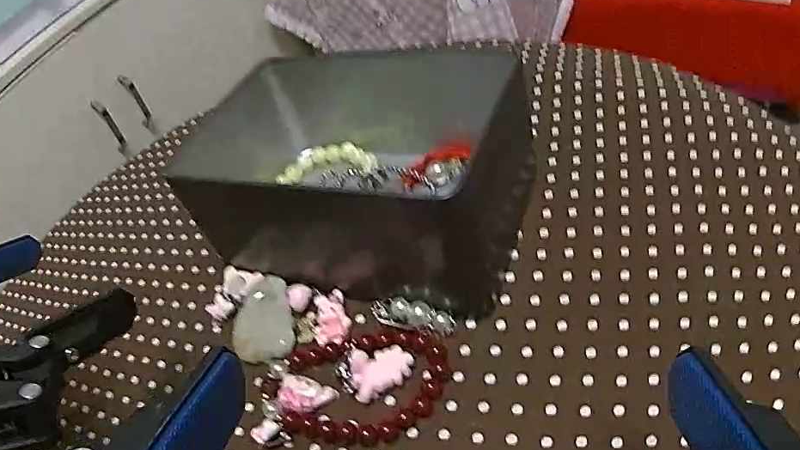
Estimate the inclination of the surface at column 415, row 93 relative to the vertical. 1 degree
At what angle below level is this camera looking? 44 degrees
